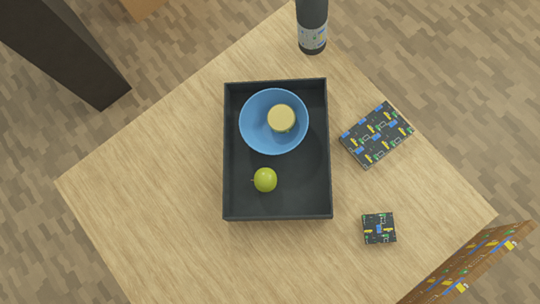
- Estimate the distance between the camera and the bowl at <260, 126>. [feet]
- ~4.3 ft
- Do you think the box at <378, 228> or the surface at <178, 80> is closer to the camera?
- the box at <378, 228>
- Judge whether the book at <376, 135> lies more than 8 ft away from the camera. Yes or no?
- no
